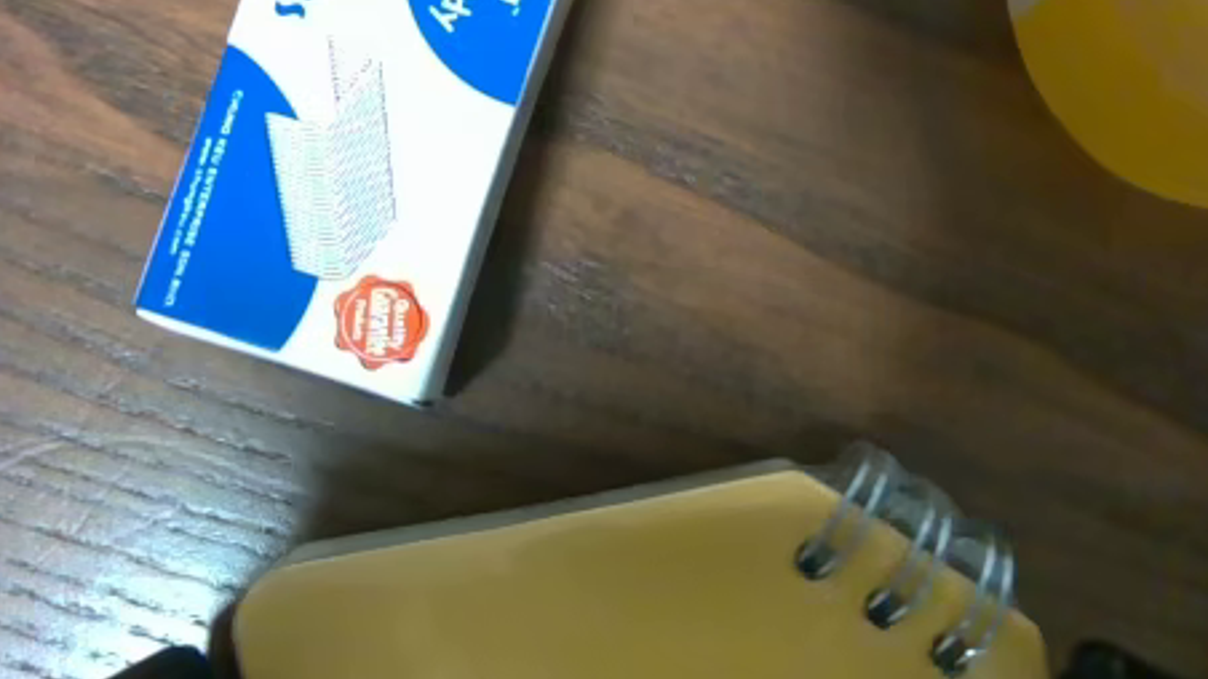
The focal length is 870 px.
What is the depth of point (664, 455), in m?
0.10
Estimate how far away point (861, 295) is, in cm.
10.2
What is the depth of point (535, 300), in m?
0.10
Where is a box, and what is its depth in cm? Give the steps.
Pixel: (399, 14)
Edge pixels: (219, 72), (508, 169)
Apparent size = √((508 − 219)² + (169 − 72)²) = 305 px
Physical size ≈ 3.0 cm
Distance = focal length × physical size ÷ apparent size = 870 × 3.0 ÷ 305 = 8.6 cm
